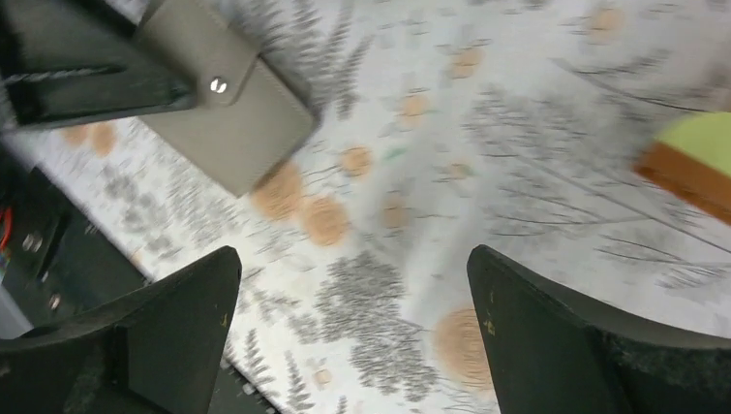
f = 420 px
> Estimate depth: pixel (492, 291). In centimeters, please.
12.6 cm
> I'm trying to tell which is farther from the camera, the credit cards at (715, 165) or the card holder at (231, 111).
The card holder
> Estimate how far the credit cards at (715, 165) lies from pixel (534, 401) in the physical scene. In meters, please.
0.113 m
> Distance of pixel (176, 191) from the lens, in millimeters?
294 mm
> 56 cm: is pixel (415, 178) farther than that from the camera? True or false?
False
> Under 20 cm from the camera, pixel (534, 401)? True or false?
True
